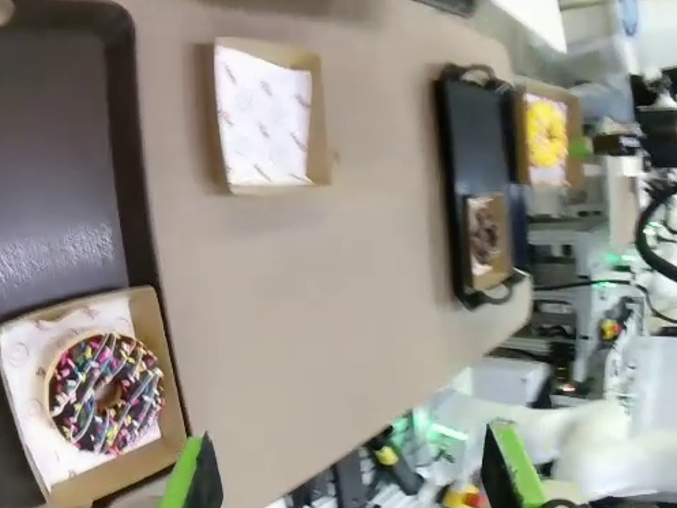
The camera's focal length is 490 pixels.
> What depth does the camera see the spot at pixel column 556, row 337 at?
around 87.5 inches
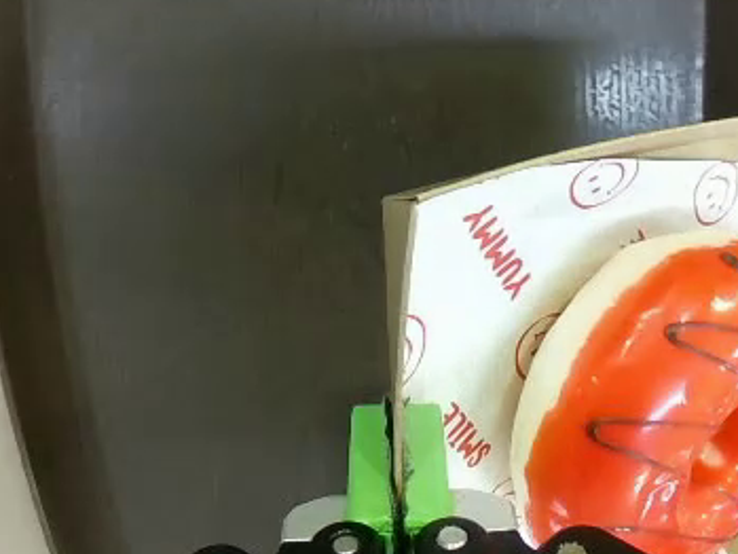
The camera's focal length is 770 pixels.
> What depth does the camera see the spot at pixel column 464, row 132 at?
around 10.4 inches
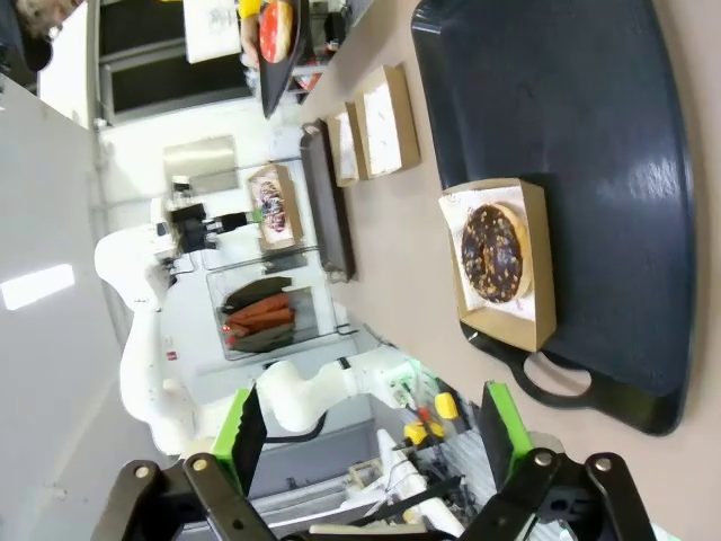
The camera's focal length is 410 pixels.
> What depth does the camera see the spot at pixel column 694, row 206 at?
around 7.2 inches
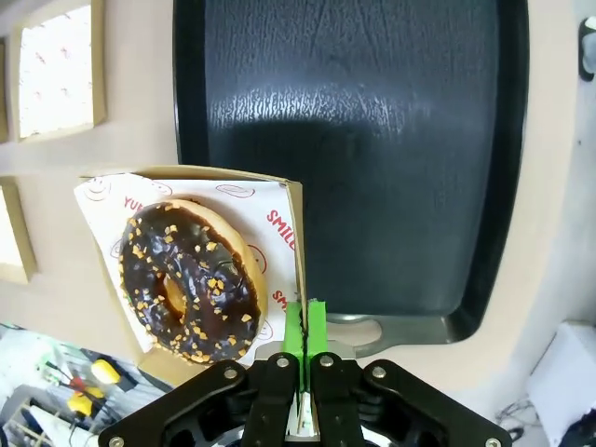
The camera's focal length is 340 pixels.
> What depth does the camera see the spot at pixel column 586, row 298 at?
around 49.8 inches
